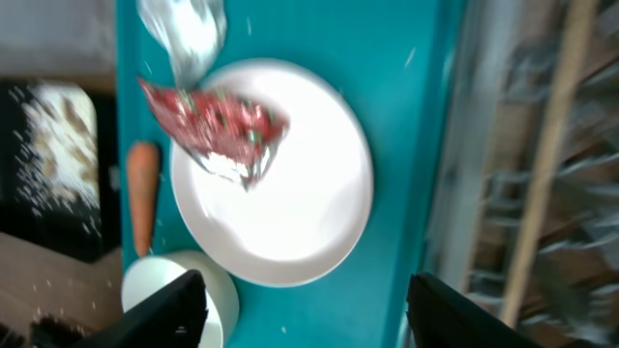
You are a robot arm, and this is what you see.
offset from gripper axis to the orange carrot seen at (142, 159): Left 162 millimeters, down 44 millimeters
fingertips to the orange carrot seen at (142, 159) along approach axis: 211 millimeters
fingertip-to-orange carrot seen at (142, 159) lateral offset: Left 162 millimeters
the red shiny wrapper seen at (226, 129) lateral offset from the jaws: Left 66 millimeters
